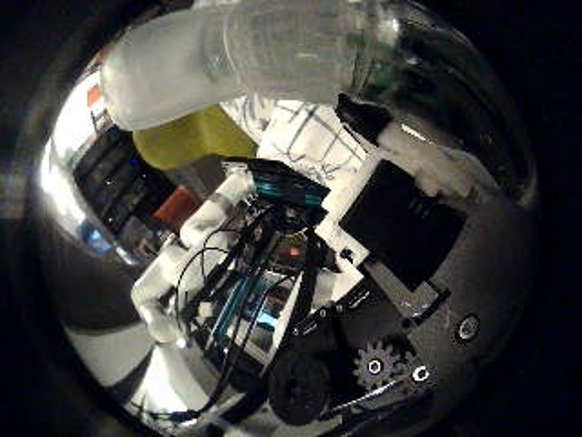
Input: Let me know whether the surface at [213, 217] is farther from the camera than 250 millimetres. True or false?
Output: true
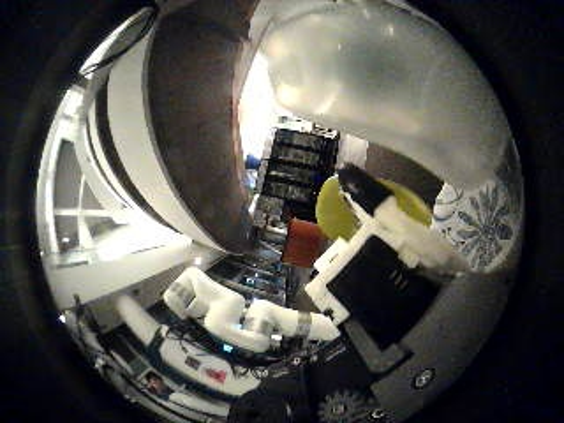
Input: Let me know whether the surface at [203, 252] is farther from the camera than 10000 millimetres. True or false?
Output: false
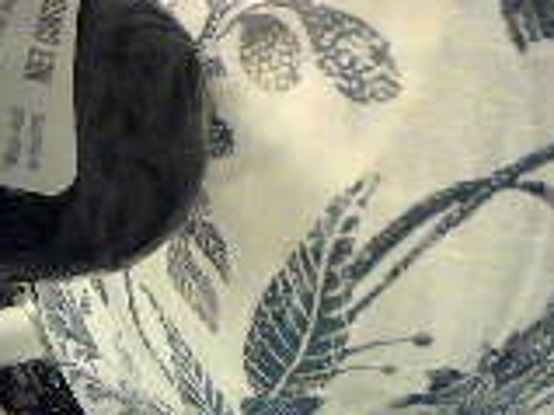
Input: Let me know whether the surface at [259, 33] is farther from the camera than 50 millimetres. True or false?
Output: true
